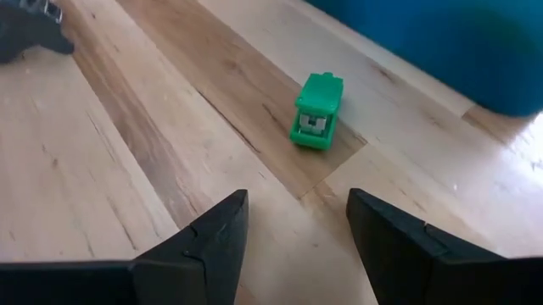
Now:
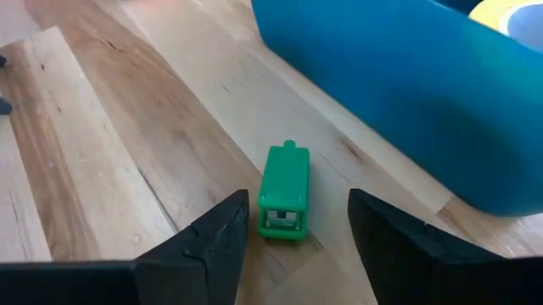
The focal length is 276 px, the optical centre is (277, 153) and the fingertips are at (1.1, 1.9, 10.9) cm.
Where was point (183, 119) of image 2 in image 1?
[232, 53]
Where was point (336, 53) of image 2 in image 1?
out of view
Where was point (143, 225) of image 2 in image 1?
[211, 132]
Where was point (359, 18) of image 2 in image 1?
out of view
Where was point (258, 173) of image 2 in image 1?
[300, 87]
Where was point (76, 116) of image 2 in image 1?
[133, 53]
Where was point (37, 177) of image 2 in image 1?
[109, 101]
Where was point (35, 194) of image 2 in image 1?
[109, 113]
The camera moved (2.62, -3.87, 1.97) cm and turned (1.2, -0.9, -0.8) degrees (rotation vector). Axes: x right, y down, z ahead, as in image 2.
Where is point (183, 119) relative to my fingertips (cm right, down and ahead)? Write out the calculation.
Same point in image 1: (232, 53)
Lens distortion: small
With the camera's turn undone = (232, 53) rotated by (-1.2, 0.9, 0.8) degrees = (238, 59)
Shift in y = 59 - 119 = -60 px
Pixels from centre = 59 - 153 = -94 px
Depth = (focal length * move down - pixels from centre * move ahead) / shift = (276 * (-3.87) - (-94) * 1.97) / (-60) = (-1068.12 - (-185.18)) / (-60) = -882.94 / (-60) = 14.7 cm
Right of the camera = (x - centre x) * depth / focal length = (183 - 277) * 14.7 / 276 = -5.0 cm
Down from the camera = (y - centre y) * depth / focal length = (119 - 153) * 14.7 / 276 = -1.8 cm
Offset = (right, down, depth) - fingertips = (-5.0, -1.8, 14.7) - (1.1, 1.9, 10.9) = (-6.1, -3.7, 3.8) cm
If I closed now, would that point be between the fingertips? no
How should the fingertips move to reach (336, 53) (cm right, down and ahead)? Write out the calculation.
Same point in image 1: out of view, so can't triangulate
Depth by eye: about 12.0 cm
Right of the camera = (x - centre x) * depth / focal length = (336 - 277) * 12.0 / 276 = 2.6 cm
Down from the camera = (y - centre y) * depth / focal length = (53 - 153) * 12.0 / 276 = -4.3 cm
Offset = (right, down, depth) - fingertips = (2.6, -4.3, 12.0) - (1.1, 1.9, 10.9) = (1.5, -6.2, 1.1) cm
If I closed now, would that point be between the fingertips? no
